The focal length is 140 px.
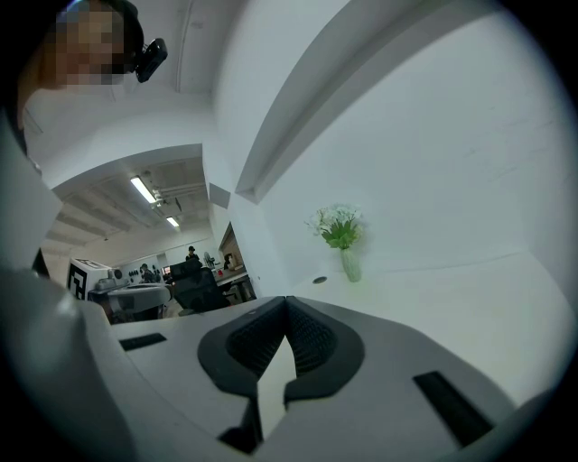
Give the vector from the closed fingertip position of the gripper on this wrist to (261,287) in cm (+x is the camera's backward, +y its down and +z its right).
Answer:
(-95.7, 42.2, -22.0)

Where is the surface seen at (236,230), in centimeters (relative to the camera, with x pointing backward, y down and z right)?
(-128.7, 0.7, -51.8)

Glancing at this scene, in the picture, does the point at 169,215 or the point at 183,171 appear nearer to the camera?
the point at 183,171

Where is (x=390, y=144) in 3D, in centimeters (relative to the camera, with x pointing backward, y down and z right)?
(-30.1, -24.6, 29.3)

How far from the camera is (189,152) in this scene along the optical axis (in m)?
1.164

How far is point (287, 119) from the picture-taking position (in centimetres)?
52.8

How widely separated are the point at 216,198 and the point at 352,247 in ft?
4.289

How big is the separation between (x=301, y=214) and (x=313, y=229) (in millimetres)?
316

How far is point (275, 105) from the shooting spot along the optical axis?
42.7cm

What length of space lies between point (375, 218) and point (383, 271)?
196 millimetres

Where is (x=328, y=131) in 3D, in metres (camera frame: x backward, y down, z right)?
(-0.447, -0.380, 0.151)

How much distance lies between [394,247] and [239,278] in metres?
1.782

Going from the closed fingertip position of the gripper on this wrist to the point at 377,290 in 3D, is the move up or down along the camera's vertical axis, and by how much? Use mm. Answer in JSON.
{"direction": "down", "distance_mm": 127}

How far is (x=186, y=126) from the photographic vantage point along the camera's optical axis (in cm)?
105.5

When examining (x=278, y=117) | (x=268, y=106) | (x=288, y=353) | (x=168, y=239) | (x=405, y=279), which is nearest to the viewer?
(x=288, y=353)

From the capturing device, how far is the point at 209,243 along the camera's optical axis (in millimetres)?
4912

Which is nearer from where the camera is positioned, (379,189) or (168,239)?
(379,189)

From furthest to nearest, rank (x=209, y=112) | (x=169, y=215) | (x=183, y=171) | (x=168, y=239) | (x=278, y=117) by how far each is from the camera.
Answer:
(x=168, y=239), (x=169, y=215), (x=183, y=171), (x=209, y=112), (x=278, y=117)

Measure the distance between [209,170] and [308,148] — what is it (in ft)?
3.093

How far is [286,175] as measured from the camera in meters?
0.737

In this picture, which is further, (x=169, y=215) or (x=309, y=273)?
(x=169, y=215)

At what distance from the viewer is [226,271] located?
2.346 m

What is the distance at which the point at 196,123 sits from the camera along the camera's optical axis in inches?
43.82

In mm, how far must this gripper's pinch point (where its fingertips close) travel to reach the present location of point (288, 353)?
260

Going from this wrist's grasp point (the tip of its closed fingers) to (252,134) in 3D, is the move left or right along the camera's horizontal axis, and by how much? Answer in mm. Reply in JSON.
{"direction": "left", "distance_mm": 180}

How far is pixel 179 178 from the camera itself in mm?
2819

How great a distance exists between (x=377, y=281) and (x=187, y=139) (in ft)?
6.056
